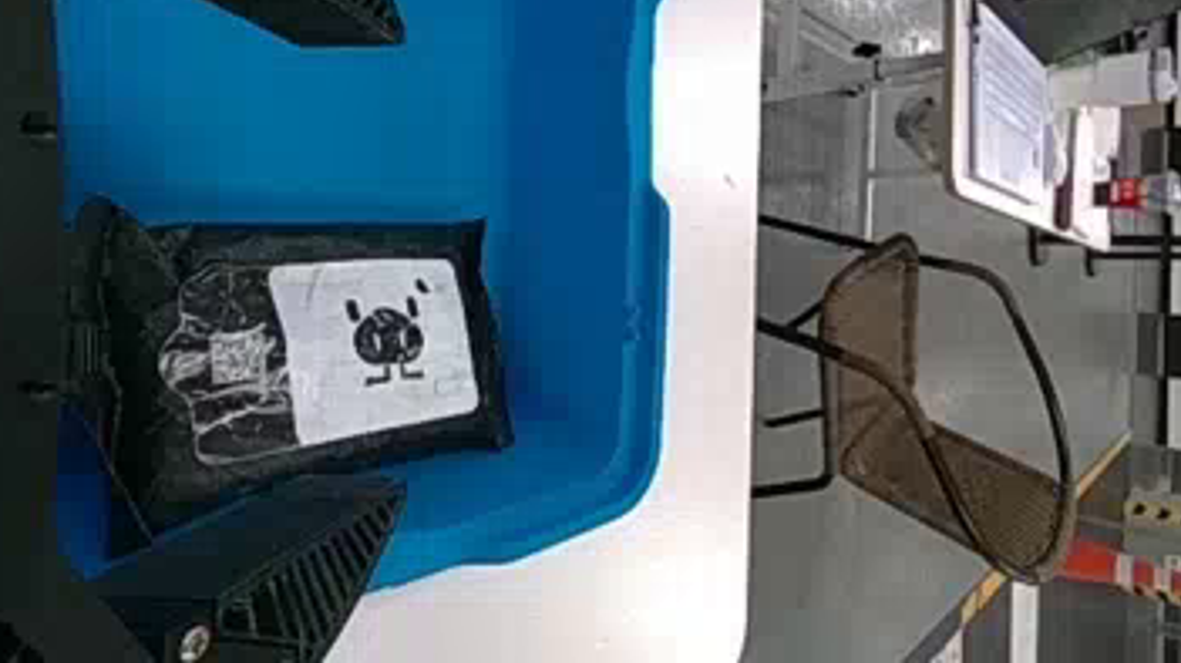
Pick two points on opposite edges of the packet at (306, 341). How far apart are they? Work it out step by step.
Actual span ~ 11.6 cm
Opposite edges: (104, 370), (491, 316)
Apparent span = sqrt((491 - 104)**2 + (370 - 316)**2) = 391 px
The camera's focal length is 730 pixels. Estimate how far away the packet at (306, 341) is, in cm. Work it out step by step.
Depth = focal length * actual span / apparent span = 730 * 11.6 / 391 = 21.7 cm
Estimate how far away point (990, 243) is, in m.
3.639
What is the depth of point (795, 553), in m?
2.067
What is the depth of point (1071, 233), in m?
1.472
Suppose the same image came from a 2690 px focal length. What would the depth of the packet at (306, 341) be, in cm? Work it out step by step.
Depth = focal length * actual span / apparent span = 2690 * 11.6 / 391 = 79.8 cm
